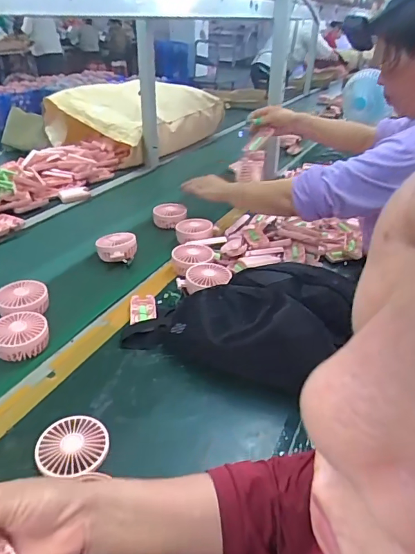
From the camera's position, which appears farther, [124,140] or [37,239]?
[124,140]

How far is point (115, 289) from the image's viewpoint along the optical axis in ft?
2.899

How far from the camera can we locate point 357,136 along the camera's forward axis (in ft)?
3.977

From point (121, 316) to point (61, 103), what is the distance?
957 mm

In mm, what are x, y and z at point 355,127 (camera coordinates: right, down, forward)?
(409, -413, 1188)

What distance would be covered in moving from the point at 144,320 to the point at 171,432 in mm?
203

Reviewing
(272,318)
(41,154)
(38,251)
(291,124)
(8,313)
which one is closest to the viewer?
(272,318)

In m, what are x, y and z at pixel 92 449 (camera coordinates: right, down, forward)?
(-0.143, 0.215, 0.533)

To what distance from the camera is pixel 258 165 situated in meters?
1.502

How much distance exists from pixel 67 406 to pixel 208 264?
1.250ft

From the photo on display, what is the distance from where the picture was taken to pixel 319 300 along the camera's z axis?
73.3 cm

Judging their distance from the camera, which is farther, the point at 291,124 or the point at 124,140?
the point at 124,140

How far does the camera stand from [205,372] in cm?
65.5

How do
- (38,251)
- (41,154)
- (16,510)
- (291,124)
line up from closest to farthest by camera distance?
(16,510)
(38,251)
(291,124)
(41,154)

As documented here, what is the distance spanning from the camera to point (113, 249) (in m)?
0.902

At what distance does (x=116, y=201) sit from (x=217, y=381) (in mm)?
762

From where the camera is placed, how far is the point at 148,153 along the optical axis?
56.91 inches

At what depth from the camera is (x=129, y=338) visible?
710 millimetres

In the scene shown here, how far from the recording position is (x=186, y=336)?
67.2cm

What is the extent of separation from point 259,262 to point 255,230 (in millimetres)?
124

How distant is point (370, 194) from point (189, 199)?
24.72 inches

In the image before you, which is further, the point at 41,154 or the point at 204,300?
the point at 41,154

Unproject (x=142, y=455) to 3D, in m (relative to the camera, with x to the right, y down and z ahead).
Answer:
(-0.084, 0.232, 0.559)
